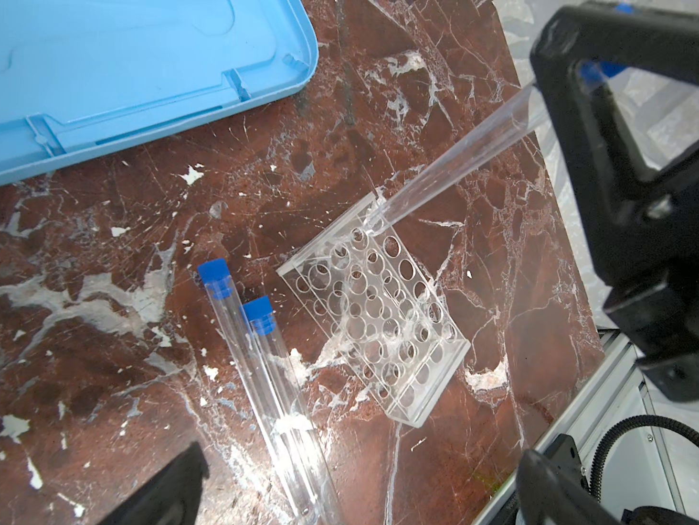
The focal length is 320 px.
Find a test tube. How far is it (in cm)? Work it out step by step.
Location: (215, 271)
Edge pixels: (209, 261), (310, 520)
Size in pixels = sqrt((310 - 209)**2 + (520 - 261)**2) = 278 px
Physical size ~ 16.3 cm
Distance from the camera = focal length * physical size / size in pixels = 320 * 16.3 / 278 = 18.8 cm
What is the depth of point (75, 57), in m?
0.17
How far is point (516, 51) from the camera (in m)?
0.46
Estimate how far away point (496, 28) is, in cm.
39.0
